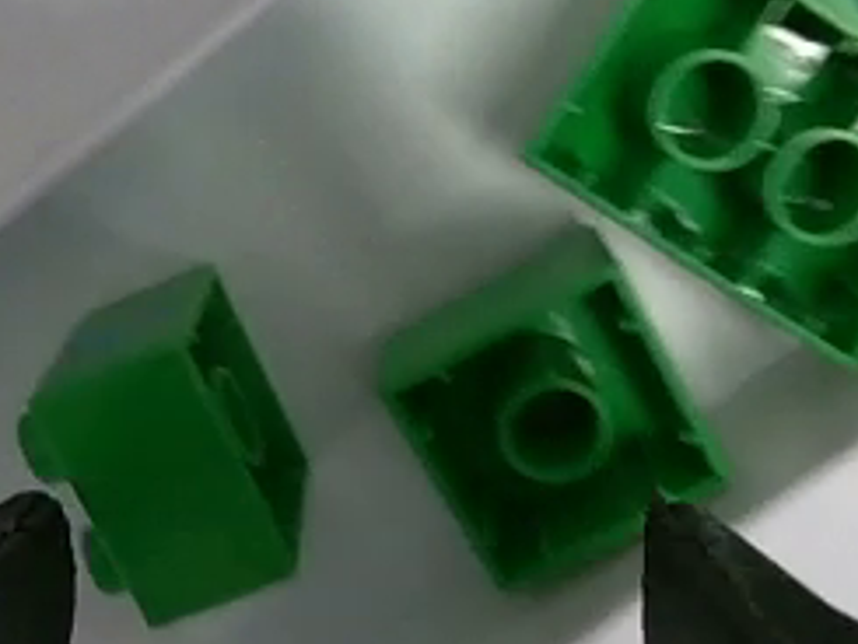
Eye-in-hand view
(1) With a gradient filter shading the lower part of the frame, which of the small green brick seen at <765, 145> or the green lego seen at <541, 400> receives heavier shading? Return JSON.
Solution: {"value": "the green lego"}
(2) After a vertical flip (top swapped with bottom), which half of the image would the small green brick seen at <765, 145> be in, left or right? Return JSON.
Solution: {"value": "right"}
(3) Rotating the picture 90 degrees counterclockwise, which would sit farther left, the small green brick seen at <765, 145> or the green lego seen at <541, 400>? Return JSON.
Solution: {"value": "the small green brick"}
(4) Putting the green lego seen at <541, 400> into the spot the small green brick seen at <765, 145> currently occupies means moving it which way in the image, right or left? Return JSON.
Solution: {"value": "right"}
